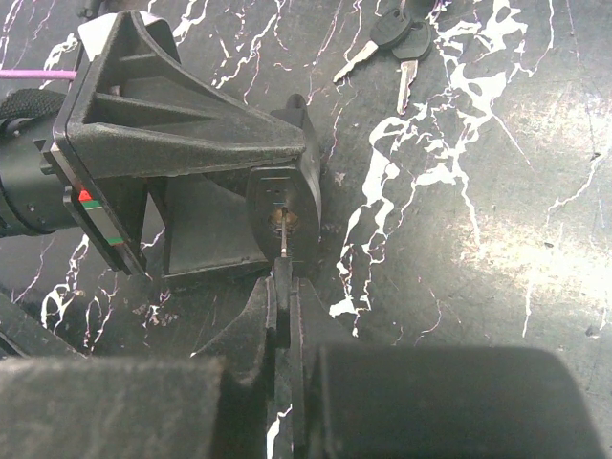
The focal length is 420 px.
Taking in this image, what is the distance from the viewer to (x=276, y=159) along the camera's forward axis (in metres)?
0.155

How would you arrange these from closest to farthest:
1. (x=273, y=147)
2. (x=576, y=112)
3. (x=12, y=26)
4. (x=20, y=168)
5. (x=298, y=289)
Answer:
1. (x=298, y=289)
2. (x=273, y=147)
3. (x=20, y=168)
4. (x=576, y=112)
5. (x=12, y=26)

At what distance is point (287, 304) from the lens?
12.3 cm

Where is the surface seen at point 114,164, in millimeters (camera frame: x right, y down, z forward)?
(-69, -23, 146)

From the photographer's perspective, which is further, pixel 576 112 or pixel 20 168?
pixel 576 112

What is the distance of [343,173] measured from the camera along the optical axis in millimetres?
236

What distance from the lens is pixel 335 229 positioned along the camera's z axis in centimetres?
23.1

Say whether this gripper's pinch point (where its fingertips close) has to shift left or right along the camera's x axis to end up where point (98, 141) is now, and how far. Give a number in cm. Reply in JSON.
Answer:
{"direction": "left", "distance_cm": 5.8}

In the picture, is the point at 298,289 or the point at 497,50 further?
the point at 497,50

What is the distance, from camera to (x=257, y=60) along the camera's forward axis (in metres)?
0.275

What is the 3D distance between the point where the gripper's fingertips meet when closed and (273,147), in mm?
49

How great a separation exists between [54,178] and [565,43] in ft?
0.814

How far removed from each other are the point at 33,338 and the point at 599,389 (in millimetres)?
356

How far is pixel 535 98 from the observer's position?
0.206m

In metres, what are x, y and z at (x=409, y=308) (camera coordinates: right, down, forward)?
(0.052, 0.039, 0.208)

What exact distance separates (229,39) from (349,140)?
12.3 cm

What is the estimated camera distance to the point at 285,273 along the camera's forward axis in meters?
0.139

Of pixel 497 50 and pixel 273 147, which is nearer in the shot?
pixel 273 147

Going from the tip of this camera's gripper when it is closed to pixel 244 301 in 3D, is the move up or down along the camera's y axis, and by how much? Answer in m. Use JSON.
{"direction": "down", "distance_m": 0.023}

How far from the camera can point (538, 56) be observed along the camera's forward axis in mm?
209

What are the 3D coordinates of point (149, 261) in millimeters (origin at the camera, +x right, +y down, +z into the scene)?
(-106, 22, 276)

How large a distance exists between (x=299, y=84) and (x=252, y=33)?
0.191ft

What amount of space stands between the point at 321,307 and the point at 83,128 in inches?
3.91

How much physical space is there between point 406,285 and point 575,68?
13.2 cm

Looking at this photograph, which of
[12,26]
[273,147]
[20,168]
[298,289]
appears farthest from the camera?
[12,26]

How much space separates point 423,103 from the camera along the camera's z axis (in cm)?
22.7

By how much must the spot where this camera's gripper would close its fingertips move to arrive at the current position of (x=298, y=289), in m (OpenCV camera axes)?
(0.011, -0.001, -0.022)
